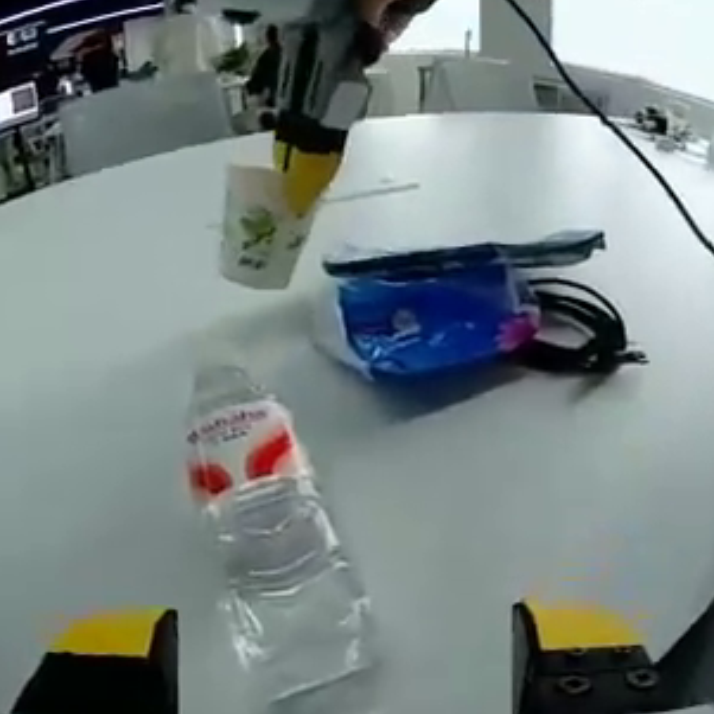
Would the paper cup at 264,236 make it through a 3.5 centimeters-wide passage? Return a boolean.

False

